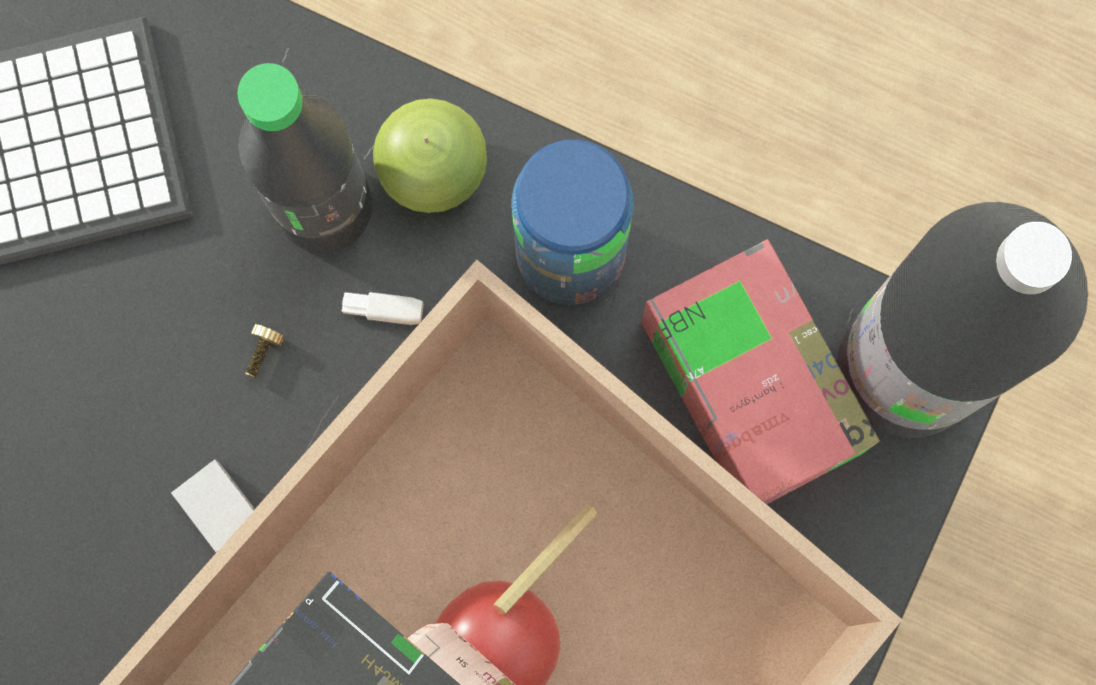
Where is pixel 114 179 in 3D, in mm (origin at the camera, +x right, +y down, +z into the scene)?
(-265, -100, 1155)

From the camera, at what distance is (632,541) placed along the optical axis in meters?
1.130

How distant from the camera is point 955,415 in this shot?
41.22 inches

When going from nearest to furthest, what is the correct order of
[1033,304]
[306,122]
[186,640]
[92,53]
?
[1033,304], [306,122], [186,640], [92,53]

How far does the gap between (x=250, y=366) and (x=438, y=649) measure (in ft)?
0.804

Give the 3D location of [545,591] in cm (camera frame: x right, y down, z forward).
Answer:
(-0.2, 14.8, 112.5)

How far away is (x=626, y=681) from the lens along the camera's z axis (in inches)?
43.94

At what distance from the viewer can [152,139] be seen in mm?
1160

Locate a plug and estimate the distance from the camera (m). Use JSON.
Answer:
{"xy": [384, 307], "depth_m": 1.144}

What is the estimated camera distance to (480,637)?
1.045 meters

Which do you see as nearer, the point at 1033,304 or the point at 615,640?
the point at 1033,304

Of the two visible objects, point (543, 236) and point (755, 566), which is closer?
point (543, 236)

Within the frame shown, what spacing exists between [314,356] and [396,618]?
0.167m

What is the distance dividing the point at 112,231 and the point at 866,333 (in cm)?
45.9

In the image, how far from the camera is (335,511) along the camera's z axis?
113.4 cm

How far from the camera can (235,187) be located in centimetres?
117.2

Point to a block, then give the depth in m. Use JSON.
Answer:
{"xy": [214, 503], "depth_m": 1.121}

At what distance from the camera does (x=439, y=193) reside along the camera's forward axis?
3.674 ft

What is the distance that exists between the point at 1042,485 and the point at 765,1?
552 mm
